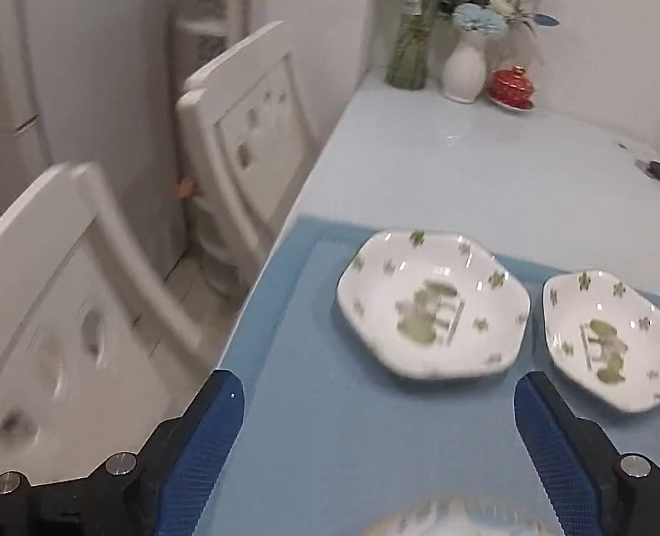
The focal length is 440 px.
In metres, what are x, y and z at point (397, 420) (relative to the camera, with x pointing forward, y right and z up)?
(0.338, 0.053, -0.126)

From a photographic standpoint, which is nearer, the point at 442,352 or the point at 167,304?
the point at 442,352

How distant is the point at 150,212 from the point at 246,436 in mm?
1014

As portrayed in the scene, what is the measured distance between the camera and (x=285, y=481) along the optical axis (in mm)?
296

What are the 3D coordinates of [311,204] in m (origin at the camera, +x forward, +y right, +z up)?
(0.566, -0.025, 0.083)

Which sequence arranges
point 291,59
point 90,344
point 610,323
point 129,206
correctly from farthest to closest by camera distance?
point 129,206 → point 291,59 → point 610,323 → point 90,344

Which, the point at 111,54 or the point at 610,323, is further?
the point at 111,54

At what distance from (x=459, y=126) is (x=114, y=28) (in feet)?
2.547

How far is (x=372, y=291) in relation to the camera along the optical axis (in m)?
0.427

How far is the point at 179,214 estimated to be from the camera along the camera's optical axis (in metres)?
1.335

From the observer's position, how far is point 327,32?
746 millimetres

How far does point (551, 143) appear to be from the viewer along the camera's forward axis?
76.9 centimetres

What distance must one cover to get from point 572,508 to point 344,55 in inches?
33.24

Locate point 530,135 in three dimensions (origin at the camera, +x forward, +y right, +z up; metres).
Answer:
(0.775, 0.400, 0.268)

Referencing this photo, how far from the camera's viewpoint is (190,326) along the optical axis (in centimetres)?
46.3

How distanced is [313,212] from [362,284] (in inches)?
6.42

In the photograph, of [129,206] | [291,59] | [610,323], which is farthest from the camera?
[129,206]

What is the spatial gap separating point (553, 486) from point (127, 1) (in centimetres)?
106.7

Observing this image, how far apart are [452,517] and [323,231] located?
33.2cm

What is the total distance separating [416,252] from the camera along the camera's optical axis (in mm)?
457

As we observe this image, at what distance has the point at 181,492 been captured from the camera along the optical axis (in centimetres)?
7.4

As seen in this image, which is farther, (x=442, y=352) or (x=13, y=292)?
(x=442, y=352)

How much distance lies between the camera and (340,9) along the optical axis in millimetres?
708
